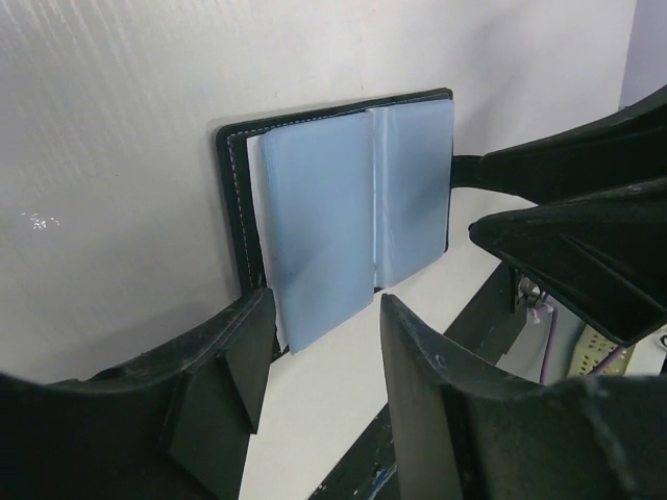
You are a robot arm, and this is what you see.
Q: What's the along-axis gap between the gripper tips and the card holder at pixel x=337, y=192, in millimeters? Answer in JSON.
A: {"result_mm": 56}
